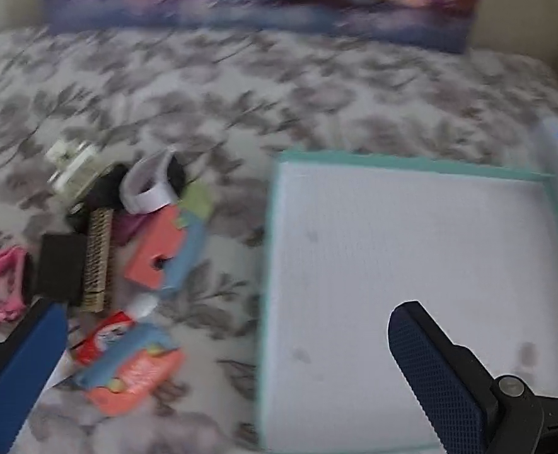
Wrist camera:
Seen from the camera, which is farther off, the bed at (217, 96) or the point at (477, 299)?
Options: the point at (477, 299) | the bed at (217, 96)
the bed at (217, 96)

Which is closest to the camera between the teal tray at (418, 179) and the point at (111, 374)?
Options: the teal tray at (418, 179) | the point at (111, 374)
the point at (111, 374)

Which one's further back, the point at (407, 408) or the point at (541, 257)?
Options: the point at (541, 257) | the point at (407, 408)
the point at (541, 257)

The point at (205, 124) is how far from the camera?
Options: 46.3 in | 14.3 in | 25.8 in | 8.0 in
14.3 in

Is the point at (459, 124) farther from the camera than the point at (290, 175), or is it the other way around?
Options: the point at (290, 175) | the point at (459, 124)
the point at (459, 124)

